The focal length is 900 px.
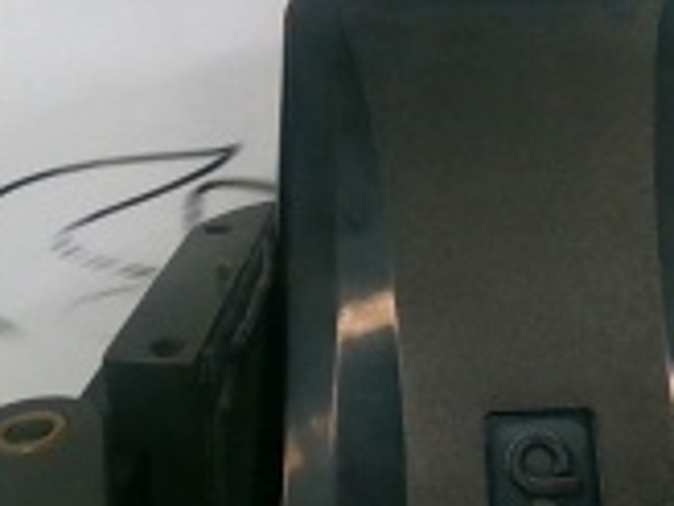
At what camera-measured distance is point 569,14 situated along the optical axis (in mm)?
97

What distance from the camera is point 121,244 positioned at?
12.8 centimetres

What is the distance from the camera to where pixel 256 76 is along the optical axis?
0.454ft

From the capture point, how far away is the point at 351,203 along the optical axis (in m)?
0.090

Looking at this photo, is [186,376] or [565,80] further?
[565,80]

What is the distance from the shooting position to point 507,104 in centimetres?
9.3

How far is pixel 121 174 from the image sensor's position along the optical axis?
0.437 ft

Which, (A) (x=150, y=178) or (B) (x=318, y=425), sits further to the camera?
(A) (x=150, y=178)

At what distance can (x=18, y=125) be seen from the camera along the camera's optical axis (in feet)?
0.456

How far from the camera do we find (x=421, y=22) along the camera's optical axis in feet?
0.323

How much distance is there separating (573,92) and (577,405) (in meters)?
0.034

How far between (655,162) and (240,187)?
0.203ft

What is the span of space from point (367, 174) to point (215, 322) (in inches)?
0.95

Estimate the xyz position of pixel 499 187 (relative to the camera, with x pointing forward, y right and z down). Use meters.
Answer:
(0.089, 0.016, -0.007)

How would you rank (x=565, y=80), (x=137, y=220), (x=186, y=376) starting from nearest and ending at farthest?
(x=186, y=376) → (x=565, y=80) → (x=137, y=220)

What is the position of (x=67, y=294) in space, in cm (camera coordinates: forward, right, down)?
(12.6, -3.6, 0.6)

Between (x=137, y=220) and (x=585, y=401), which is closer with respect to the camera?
(x=585, y=401)

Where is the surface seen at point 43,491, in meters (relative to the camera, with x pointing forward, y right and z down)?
(0.063, -0.020, 0.016)

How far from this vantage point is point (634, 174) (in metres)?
0.088

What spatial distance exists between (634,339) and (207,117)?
0.078m

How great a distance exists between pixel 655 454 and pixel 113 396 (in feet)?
0.150

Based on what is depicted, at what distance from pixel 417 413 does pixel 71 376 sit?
0.192 ft

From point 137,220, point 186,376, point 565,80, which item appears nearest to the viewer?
point 186,376
